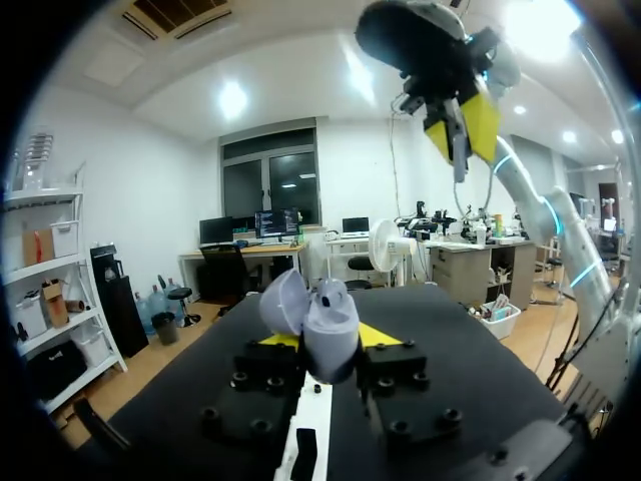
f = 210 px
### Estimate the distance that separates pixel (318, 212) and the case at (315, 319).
2.91 m.

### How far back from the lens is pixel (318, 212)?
2.95 m.

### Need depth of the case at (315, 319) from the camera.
0.09 m.

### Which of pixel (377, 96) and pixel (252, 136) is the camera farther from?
Pixel (252, 136).

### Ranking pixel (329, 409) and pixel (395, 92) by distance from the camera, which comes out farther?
Pixel (395, 92).

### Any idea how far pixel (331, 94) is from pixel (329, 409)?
2.76 m.

